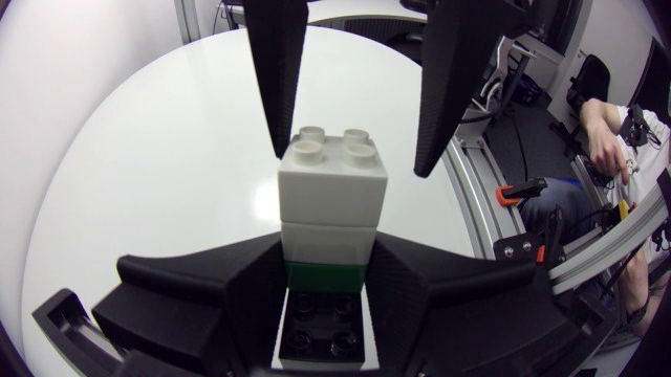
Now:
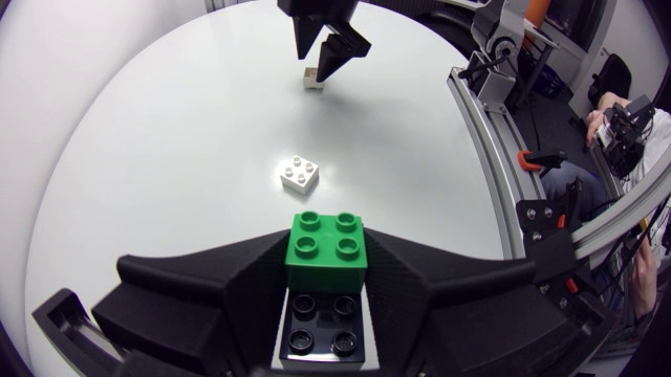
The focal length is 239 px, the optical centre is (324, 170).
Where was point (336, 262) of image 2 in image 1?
moved
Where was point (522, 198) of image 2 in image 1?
[500, 236]
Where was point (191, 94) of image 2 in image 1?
[167, 139]
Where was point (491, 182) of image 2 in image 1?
[468, 220]
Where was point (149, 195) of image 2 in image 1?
[133, 246]
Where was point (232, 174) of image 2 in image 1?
[211, 228]
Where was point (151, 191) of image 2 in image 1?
[135, 242]
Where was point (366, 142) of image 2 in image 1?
hidden
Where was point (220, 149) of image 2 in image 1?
[198, 201]
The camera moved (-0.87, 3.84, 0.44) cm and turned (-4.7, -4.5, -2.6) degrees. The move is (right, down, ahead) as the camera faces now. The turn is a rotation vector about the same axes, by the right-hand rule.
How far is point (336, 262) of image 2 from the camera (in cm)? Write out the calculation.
In image 1: it moved, so can't triangulate
Estimated depth ≈ 8.5 cm
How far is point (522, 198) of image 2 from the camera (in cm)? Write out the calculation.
In image 1: (500, 236)
Lens distortion: too large to triangulate
Estimated depth ≈ 21.6 cm
